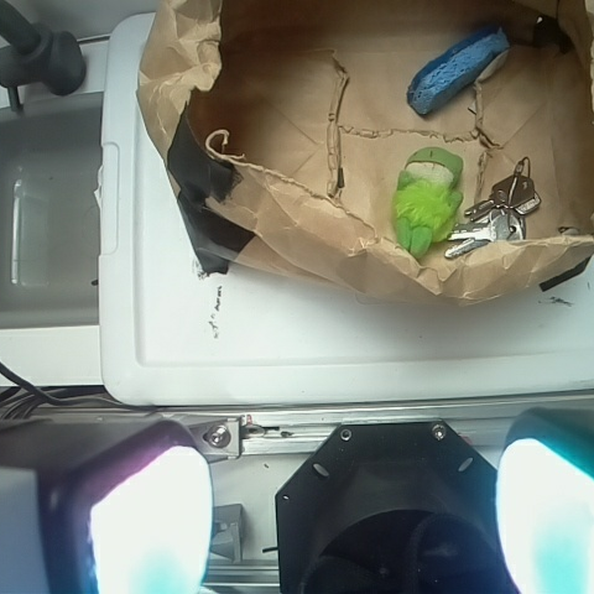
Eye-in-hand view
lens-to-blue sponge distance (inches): 10.4
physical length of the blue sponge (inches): 3.1
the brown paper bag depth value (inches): 6.7
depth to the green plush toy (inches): 10.1
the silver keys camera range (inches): 11.1
